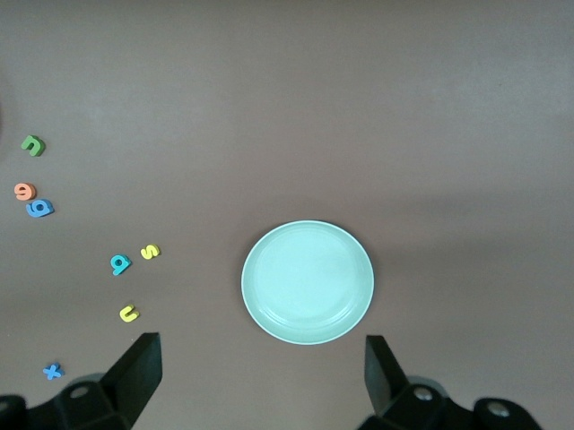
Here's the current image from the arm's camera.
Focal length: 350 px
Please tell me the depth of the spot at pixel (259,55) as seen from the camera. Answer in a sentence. The spot at pixel (259,55) sits 476 mm from the camera.
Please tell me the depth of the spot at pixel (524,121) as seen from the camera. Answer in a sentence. The spot at pixel (524,121) sits 488 mm from the camera.
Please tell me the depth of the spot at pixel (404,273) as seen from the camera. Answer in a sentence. The spot at pixel (404,273) sits 537 mm from the camera.
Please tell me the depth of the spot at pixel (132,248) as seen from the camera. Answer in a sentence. The spot at pixel (132,248) sits 536 mm from the camera.
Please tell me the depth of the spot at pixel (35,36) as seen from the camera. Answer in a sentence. The spot at pixel (35,36) sits 476 mm from the camera.
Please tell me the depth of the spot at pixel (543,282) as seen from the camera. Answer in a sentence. The spot at pixel (543,282) sits 536 mm from the camera.
